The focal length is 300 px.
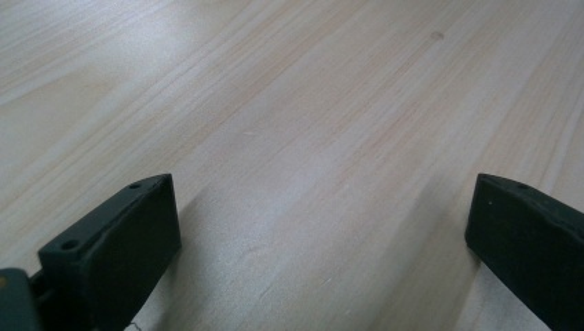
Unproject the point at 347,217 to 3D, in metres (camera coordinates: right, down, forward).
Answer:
(0.019, 0.017, 0.101)

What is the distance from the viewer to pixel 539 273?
0.065 metres

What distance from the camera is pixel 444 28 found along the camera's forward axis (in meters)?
0.143

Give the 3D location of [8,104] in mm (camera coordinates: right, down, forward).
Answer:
(-121, -26, 127)

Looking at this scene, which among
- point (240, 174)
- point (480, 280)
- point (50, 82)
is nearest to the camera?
point (480, 280)

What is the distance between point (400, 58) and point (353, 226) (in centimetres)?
8.3

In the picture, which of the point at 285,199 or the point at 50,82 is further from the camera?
the point at 50,82

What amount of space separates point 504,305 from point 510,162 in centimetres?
5.3

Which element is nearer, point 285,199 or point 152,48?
point 285,199

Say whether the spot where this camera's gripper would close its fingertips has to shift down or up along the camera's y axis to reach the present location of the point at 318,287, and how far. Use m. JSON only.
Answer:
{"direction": "down", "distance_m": 0.030}

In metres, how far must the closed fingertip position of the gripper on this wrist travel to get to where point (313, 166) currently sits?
0.008

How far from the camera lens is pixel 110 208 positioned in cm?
6.6

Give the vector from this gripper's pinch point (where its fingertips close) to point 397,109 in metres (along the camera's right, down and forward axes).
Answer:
(0.033, -0.030, 0.008)

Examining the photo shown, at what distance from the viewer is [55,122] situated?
0.405 feet

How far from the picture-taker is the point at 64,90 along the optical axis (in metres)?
0.130

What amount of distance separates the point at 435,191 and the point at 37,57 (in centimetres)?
18.3

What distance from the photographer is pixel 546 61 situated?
0.132 meters

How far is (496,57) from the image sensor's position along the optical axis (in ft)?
0.438

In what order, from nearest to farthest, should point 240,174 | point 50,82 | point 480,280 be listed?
1. point 480,280
2. point 240,174
3. point 50,82

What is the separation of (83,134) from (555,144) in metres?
0.184

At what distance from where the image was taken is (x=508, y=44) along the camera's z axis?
137 millimetres

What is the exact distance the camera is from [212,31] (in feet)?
0.476

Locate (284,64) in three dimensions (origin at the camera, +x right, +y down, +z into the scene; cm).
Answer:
(-0.4, -4.6, 13.5)

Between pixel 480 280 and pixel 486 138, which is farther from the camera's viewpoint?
pixel 486 138

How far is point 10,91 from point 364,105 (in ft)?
0.504

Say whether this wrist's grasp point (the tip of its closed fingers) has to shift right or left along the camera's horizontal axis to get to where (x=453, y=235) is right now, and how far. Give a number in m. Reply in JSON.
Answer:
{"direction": "right", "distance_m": 0.043}
